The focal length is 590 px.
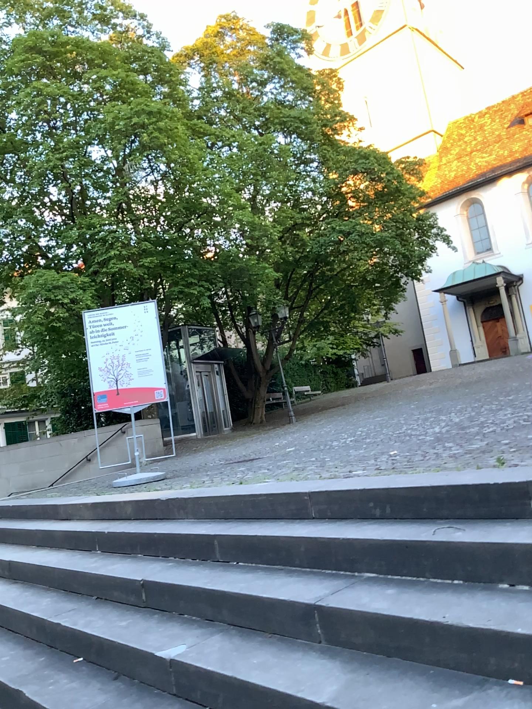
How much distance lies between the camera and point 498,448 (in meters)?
3.74

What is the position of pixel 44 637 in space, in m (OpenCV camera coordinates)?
(-1.19, 1.57, 3.18)

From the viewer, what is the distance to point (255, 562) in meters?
2.87

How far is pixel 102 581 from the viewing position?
345cm

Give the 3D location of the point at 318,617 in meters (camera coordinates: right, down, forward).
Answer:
(0.20, 1.00, 2.18)

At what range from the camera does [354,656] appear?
1.97 meters

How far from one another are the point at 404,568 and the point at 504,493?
0.50 metres

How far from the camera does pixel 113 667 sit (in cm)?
269

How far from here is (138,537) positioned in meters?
3.81

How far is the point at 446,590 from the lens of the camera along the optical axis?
202 centimetres

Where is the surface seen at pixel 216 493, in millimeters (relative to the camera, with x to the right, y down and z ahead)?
(-311, 935, 3756)

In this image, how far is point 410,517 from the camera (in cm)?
253

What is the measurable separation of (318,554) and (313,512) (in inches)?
16.4

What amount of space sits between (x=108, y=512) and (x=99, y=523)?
0.11 m

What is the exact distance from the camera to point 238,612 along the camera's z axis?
2514mm
